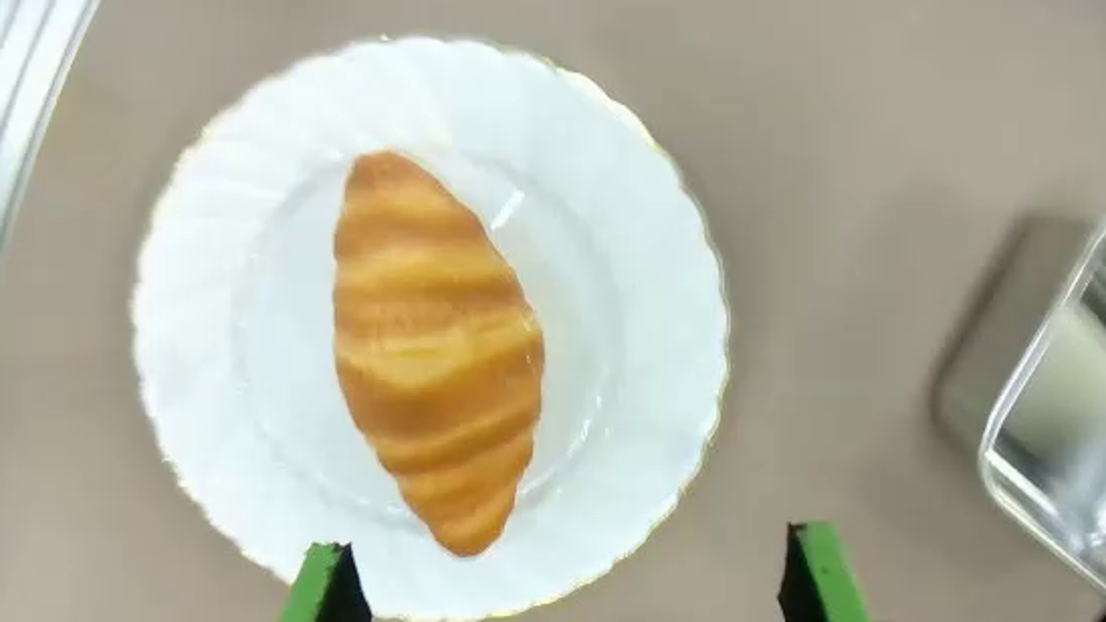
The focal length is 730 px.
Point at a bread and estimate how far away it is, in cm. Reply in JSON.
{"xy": [438, 350], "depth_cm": 22.4}
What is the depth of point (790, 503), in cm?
29.6
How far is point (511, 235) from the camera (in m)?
0.250
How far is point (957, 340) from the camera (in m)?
0.277
